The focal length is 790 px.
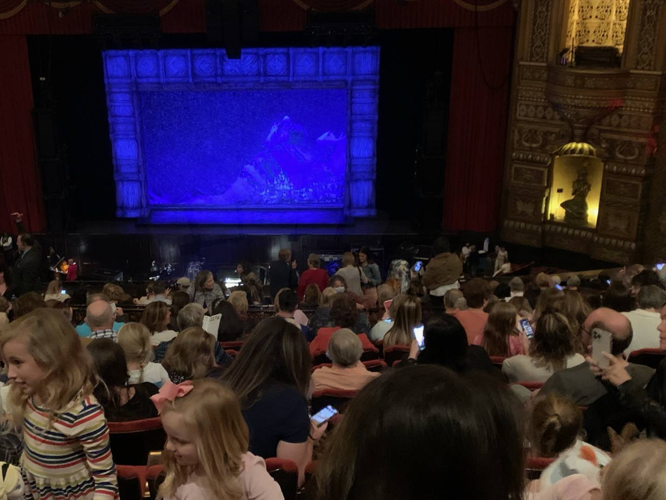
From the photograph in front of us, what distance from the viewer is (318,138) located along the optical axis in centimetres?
1262

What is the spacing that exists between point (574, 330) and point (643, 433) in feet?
2.93

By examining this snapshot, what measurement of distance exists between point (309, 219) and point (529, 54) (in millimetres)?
4085

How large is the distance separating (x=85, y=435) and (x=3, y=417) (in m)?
1.00

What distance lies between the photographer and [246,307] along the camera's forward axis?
625cm

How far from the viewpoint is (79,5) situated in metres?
10.8

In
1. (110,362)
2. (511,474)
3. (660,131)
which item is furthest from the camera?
(660,131)

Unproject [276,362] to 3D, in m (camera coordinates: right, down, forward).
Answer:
(-0.20, 0.40, 2.80)

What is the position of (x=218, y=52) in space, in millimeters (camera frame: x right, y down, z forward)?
(-1742, -3012, 12016)

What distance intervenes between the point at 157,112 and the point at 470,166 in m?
4.97

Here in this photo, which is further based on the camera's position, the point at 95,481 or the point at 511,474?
the point at 95,481

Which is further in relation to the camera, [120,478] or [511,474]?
[120,478]

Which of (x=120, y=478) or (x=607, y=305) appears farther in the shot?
(x=607, y=305)

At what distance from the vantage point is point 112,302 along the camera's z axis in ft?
20.7

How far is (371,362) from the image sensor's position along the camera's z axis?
452 centimetres

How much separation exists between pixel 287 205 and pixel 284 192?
0.22 m

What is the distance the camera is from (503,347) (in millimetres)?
4530

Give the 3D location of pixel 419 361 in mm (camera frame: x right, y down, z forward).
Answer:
(364, 477, 3434)

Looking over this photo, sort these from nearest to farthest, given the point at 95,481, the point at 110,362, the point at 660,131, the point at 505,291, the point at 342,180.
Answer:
the point at 95,481
the point at 110,362
the point at 505,291
the point at 660,131
the point at 342,180

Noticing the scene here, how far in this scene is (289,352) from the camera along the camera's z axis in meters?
2.80

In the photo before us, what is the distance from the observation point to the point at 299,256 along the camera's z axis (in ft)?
38.8

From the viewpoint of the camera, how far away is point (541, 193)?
11.4 m

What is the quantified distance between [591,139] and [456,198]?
210cm
